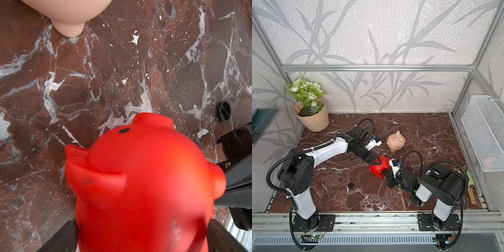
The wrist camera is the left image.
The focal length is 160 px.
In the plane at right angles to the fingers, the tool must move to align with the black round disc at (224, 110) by 14.2 cm to the right and 0.8 cm up.
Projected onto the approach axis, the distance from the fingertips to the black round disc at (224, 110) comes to 19.7 cm.
